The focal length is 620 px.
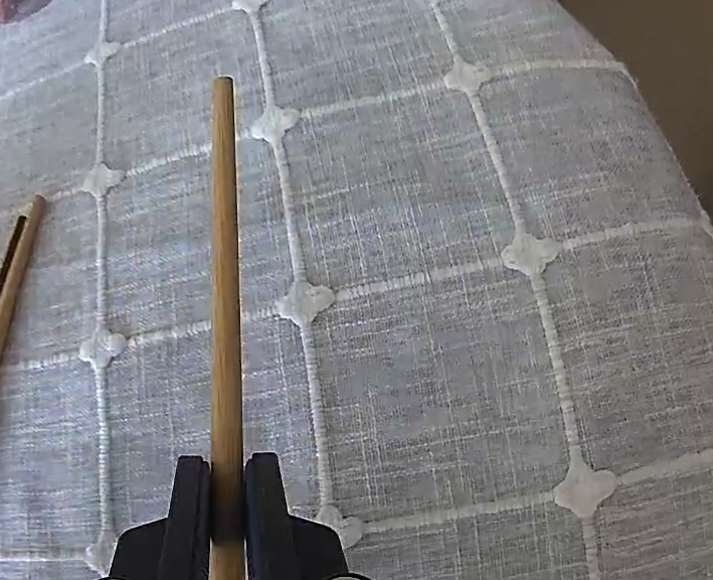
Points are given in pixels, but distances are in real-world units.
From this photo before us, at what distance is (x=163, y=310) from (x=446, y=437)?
0.327 feet

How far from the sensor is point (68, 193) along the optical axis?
0.222 m

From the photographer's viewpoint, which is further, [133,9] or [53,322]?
[133,9]

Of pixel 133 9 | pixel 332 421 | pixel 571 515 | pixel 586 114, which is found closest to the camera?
pixel 571 515

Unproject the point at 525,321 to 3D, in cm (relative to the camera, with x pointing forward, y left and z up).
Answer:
(17.6, -4.9, -0.9)

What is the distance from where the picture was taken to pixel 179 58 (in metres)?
0.236

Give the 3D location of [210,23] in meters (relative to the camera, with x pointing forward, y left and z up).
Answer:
(0.240, 0.057, 0.113)

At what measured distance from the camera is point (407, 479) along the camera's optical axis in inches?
6.53

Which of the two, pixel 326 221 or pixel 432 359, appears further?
pixel 326 221

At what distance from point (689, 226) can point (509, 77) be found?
0.260 feet

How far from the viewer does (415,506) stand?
0.163 metres

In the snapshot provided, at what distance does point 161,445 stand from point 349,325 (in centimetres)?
6.9

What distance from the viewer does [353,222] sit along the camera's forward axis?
7.75 inches

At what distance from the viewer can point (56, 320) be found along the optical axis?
8.00 inches

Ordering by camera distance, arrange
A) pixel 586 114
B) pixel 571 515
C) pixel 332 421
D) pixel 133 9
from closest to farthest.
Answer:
pixel 571 515 → pixel 332 421 → pixel 586 114 → pixel 133 9

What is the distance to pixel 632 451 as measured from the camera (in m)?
0.156

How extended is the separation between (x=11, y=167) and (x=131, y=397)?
0.125 meters

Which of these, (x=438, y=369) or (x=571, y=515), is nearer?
(x=571, y=515)

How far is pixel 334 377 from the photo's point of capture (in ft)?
0.591

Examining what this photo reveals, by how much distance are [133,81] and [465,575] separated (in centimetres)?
22.1

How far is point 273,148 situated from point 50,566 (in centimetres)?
16.2

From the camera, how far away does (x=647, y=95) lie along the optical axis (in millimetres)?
545

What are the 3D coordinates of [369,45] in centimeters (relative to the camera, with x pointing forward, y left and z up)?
(22.1, -0.8, 9.1)
